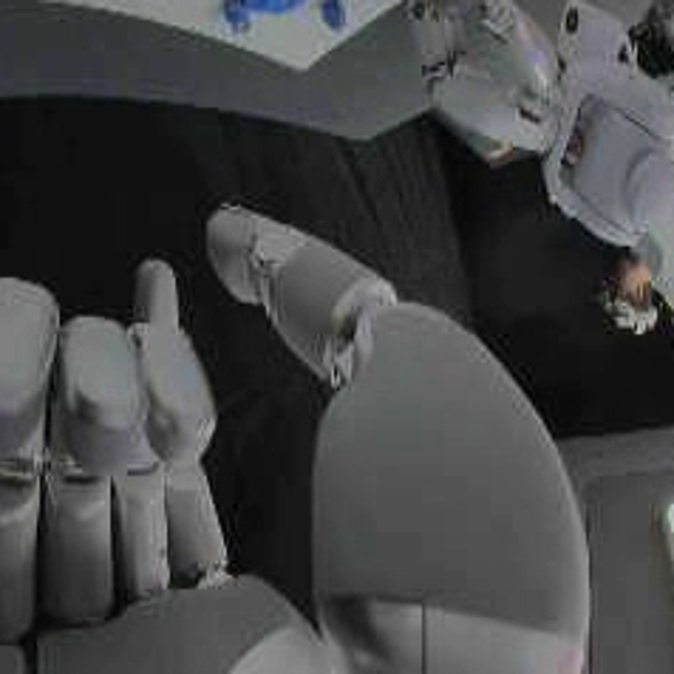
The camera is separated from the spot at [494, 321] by 2.830 m.
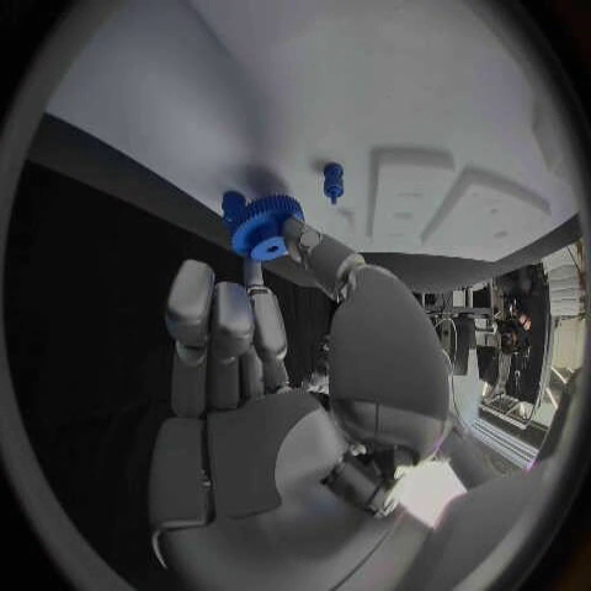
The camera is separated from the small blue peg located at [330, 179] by 0.097 m.
